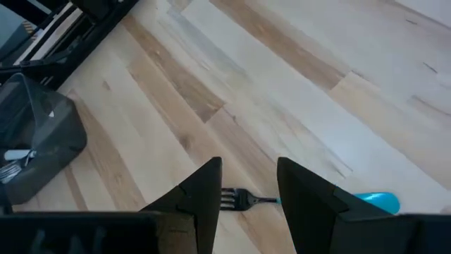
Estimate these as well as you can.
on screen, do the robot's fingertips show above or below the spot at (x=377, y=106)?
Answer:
below
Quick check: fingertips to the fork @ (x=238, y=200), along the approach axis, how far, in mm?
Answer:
approx. 124 mm
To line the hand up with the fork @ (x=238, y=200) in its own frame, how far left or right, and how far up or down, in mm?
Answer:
1 mm to the left, then 116 mm down
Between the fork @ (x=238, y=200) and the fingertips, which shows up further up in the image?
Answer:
the fingertips
